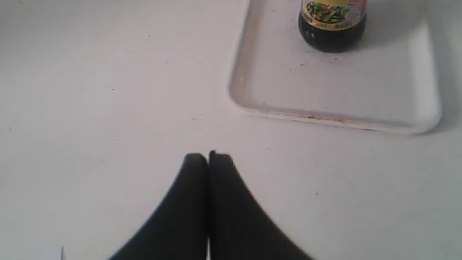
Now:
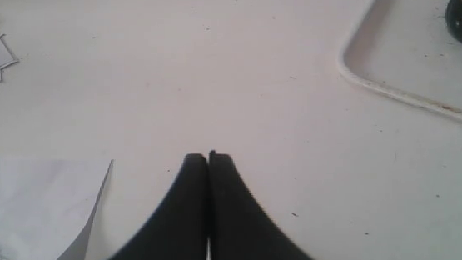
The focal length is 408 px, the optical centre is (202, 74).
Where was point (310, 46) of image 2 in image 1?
[202, 83]
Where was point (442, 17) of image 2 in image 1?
[297, 28]
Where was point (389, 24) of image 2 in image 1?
[259, 45]
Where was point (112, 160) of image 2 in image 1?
[62, 247]
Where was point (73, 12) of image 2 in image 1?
out of view
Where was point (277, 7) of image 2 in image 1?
[168, 49]
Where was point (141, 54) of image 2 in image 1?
[59, 134]
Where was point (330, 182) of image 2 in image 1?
hidden
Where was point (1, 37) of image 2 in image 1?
out of view
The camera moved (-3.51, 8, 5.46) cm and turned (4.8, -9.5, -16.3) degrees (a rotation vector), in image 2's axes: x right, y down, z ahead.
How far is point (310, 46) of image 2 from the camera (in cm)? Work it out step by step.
In image 1: (202, 83)
Lens distortion: small
With the camera's turn undone = (202, 83) rotated by (-4.8, 9.5, 16.3) degrees = (262, 127)
Shift in y = 127 − 46 = 81 px
Pixels from centre = 127 − 74 = 53 px
Depth = (focal length × move down − pixels from centre × move ahead) ÷ shift = (408 × 8 − 53 × 5.46) ÷ 81 = (3264 − 289.38) ÷ 81 = 2974.62 ÷ 81 = 36.7 cm
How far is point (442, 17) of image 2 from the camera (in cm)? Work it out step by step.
In image 1: (297, 28)
Lens distortion: small
With the camera's turn undone = (297, 28) rotated by (-4.8, 9.5, 16.3) degrees = (375, 100)
Shift in y = 100 − 17 = 83 px
Pixels from centre = 100 − 74 = 26 px
Depth = (focal length × move down − pixels from centre × move ahead) ÷ shift = (408 × 8 − 26 × 5.46) ÷ 83 = (3264 − 141.96) ÷ 83 = 3122.04 ÷ 83 = 37.6 cm
